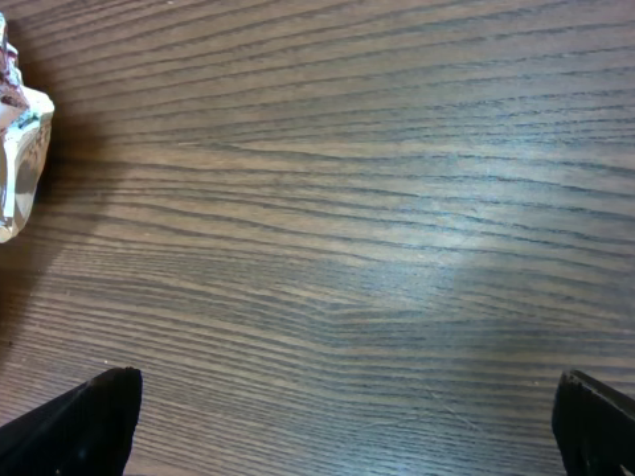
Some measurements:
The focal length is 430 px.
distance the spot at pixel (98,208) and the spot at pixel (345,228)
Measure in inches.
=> 5.7 inches
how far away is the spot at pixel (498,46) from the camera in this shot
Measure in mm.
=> 175 millimetres
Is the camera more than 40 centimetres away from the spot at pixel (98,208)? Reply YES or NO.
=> NO
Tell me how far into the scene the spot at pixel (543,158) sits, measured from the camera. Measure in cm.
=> 16.7 centimetres
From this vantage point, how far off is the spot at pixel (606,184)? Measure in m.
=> 0.158 metres
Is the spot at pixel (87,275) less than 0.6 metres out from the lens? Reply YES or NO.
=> YES
